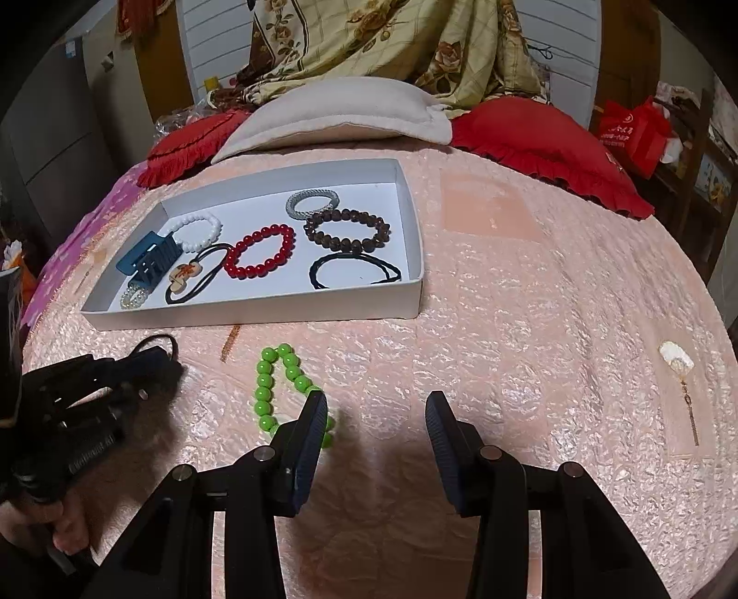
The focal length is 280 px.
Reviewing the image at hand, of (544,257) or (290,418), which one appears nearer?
(290,418)

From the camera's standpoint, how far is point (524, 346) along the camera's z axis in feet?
0.549

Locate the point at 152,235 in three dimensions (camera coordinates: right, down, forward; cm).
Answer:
(-24.5, -10.4, 23.6)

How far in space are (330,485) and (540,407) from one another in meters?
0.125

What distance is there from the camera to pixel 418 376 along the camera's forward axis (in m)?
0.162

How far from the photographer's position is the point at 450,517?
0.371 feet

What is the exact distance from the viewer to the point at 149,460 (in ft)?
0.427

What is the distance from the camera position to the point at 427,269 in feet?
0.701

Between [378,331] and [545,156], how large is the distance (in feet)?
1.290

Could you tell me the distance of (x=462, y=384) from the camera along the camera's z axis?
6.15 inches

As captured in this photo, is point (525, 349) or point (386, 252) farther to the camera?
point (386, 252)

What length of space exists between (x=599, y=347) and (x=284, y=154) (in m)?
0.505

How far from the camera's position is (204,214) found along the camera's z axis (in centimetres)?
29.3

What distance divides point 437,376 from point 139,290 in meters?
0.295

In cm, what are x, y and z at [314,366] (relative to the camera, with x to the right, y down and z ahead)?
(-3.4, 2.3, 17.0)

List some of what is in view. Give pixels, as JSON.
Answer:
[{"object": "green bead bracelet", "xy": [282, 387]}]

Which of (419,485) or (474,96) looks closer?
(419,485)

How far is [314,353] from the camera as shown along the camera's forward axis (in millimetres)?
175
